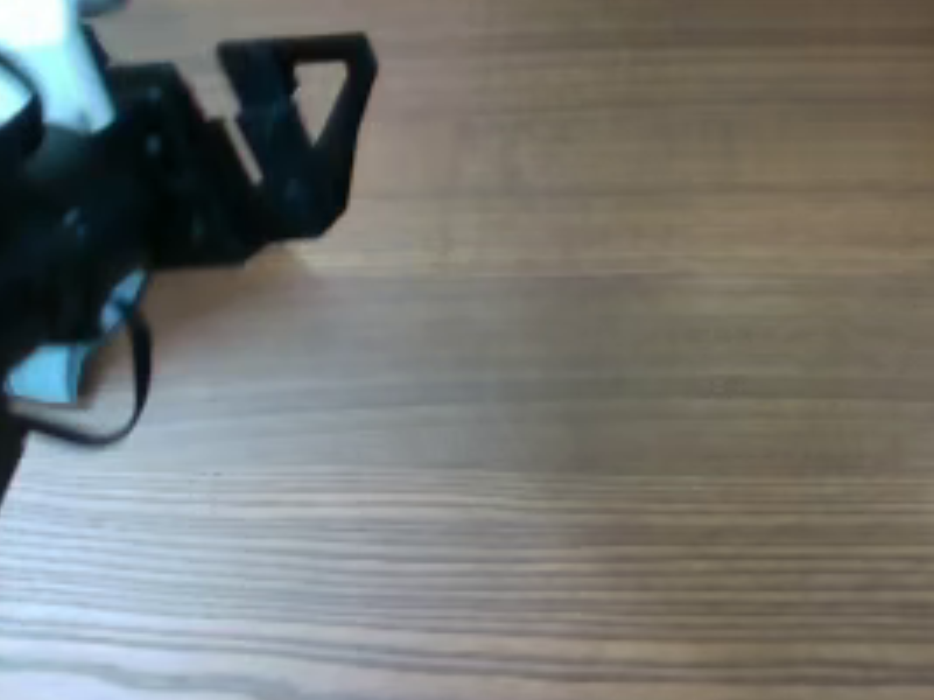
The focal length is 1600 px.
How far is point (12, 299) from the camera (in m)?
0.483
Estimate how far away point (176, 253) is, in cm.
54.9
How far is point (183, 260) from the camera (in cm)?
55.0
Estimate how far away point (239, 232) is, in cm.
53.5
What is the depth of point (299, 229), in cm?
54.8
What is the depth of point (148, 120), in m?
0.517
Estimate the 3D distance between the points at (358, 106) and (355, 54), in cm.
2.0
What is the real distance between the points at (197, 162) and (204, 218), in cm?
2.2
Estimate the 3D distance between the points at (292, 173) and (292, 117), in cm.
1.9
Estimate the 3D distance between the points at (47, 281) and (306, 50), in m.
0.119
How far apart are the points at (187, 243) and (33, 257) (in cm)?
6.2
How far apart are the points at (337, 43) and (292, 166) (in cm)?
6.4
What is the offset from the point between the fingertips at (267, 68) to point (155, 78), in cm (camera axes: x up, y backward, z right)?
-0.2, -1.2, -4.8
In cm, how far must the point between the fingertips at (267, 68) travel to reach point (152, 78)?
5.0
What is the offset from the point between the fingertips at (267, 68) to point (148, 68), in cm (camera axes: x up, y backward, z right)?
0.2, -0.9, -4.9
